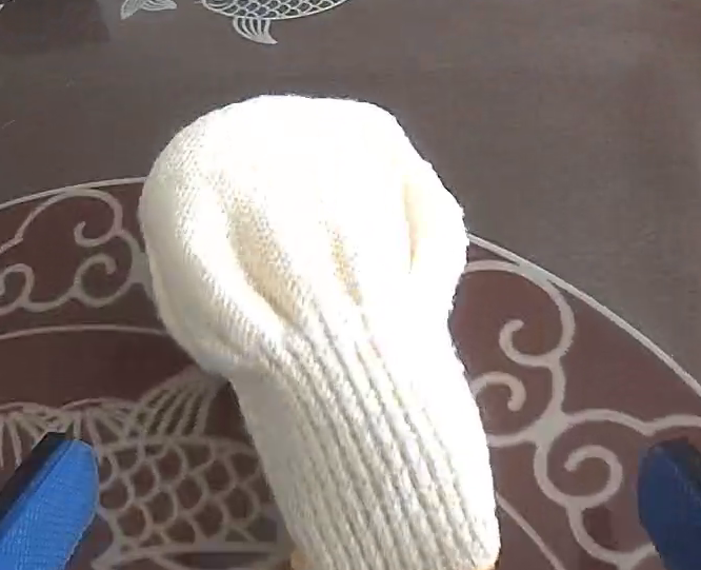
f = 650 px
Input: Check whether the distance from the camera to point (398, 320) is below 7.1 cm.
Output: No
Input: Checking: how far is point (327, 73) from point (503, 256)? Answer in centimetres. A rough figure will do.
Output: Best guess: 9 cm.
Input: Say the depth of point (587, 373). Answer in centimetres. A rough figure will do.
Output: I'd estimate 15 cm.
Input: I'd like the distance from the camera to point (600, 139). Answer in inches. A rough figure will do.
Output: It's 7 in away.
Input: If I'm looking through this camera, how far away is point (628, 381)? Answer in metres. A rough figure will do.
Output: Estimated at 0.14 m.
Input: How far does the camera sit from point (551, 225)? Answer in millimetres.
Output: Roughly 168 mm from the viewpoint.
